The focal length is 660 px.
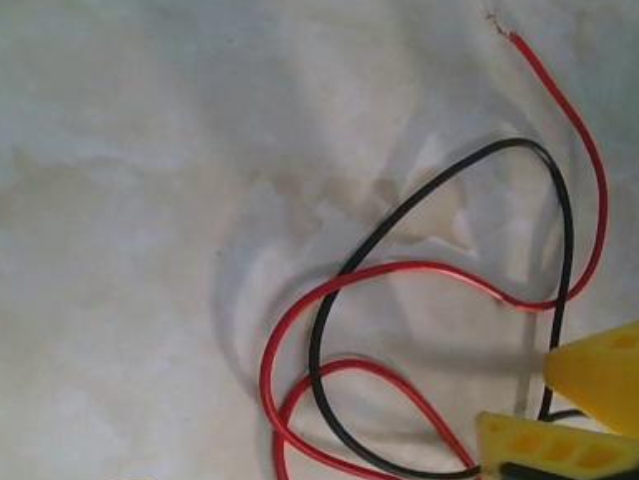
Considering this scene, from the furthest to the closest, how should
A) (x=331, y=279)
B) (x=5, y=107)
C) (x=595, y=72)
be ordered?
1. (x=595, y=72)
2. (x=331, y=279)
3. (x=5, y=107)

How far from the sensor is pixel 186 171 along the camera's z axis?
176 mm

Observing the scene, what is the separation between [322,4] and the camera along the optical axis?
7.91 inches

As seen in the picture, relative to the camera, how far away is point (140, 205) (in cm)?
16.9

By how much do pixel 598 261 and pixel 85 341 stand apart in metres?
0.19

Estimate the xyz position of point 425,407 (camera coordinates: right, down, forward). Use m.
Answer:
(0.035, 0.055, 0.215)

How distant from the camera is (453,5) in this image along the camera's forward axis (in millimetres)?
229

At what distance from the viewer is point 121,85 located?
168 mm

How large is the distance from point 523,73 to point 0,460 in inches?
8.37

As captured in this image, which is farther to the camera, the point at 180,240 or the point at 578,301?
the point at 578,301

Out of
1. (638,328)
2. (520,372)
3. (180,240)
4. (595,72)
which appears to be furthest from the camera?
(595,72)

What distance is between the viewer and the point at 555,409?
0.25 m

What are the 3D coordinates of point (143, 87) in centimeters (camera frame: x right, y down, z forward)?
(-4.6, -4.0, 17.1)

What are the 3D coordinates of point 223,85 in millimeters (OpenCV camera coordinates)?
(-27, -43, 183)

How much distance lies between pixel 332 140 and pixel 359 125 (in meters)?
0.01

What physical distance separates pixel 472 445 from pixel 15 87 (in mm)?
182

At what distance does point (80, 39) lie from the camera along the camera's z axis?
6.39 inches

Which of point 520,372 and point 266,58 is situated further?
point 520,372

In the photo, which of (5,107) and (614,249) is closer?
(5,107)

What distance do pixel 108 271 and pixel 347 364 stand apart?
0.08 metres

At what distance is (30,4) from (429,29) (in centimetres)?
12.5

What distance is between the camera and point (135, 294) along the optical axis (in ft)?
0.55

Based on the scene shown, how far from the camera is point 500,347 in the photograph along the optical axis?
0.778 feet
